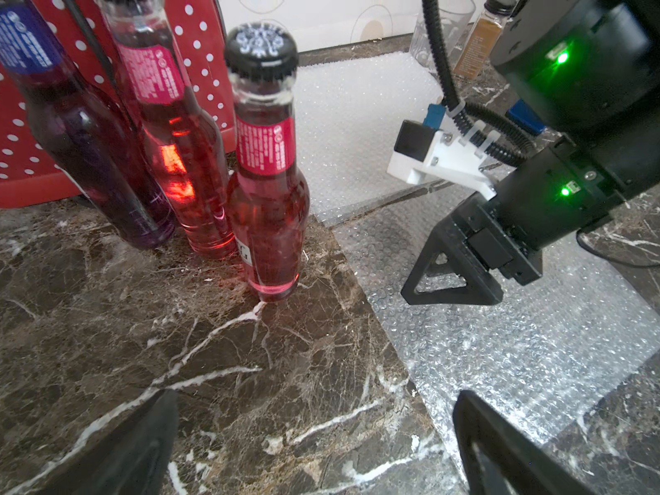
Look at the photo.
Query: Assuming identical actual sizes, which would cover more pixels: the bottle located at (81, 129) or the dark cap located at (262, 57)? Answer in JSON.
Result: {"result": "the dark cap"}
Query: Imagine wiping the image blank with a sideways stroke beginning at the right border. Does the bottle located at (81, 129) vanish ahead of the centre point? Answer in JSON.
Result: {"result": "no"}
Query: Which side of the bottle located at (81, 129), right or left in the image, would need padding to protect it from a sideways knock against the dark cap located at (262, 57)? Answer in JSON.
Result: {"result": "right"}
